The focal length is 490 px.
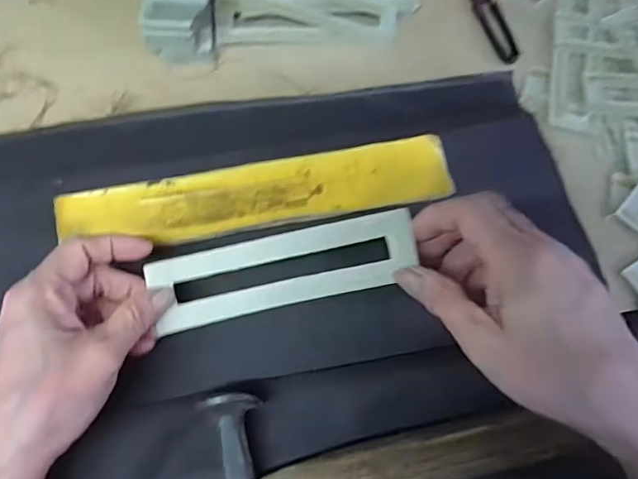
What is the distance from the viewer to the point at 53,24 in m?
0.39

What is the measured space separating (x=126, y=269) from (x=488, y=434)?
8.94 inches

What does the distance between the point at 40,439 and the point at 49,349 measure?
0.04 m

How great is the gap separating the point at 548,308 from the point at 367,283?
9.7cm

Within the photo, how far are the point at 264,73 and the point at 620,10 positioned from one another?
33.3cm

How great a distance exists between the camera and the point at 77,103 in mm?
370

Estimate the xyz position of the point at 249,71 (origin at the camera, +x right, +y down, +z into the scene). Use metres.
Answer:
(-0.061, -0.143, 0.409)

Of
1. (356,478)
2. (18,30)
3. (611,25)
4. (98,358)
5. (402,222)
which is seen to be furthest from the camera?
(611,25)

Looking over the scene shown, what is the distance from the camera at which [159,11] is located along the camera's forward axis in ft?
1.15

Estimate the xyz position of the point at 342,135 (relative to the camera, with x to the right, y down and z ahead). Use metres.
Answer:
(0.015, -0.082, 0.388)

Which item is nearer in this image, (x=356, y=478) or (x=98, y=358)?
(x=98, y=358)

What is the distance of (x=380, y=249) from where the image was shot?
0.30 m

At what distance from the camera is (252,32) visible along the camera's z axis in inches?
16.22

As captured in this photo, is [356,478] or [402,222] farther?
[402,222]

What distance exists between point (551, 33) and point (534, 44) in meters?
0.02

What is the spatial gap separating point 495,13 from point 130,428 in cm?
45.7

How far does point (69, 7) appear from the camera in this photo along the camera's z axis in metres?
0.39

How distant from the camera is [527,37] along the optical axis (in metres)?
0.46

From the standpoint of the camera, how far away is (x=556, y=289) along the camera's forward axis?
0.25 metres

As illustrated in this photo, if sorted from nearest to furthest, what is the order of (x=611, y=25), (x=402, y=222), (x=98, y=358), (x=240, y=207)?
1. (x=98, y=358)
2. (x=402, y=222)
3. (x=240, y=207)
4. (x=611, y=25)

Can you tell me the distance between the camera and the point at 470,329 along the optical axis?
0.27m

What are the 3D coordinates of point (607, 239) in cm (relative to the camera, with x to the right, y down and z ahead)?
(21.5, -0.1, 42.1)

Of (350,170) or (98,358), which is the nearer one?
(98,358)
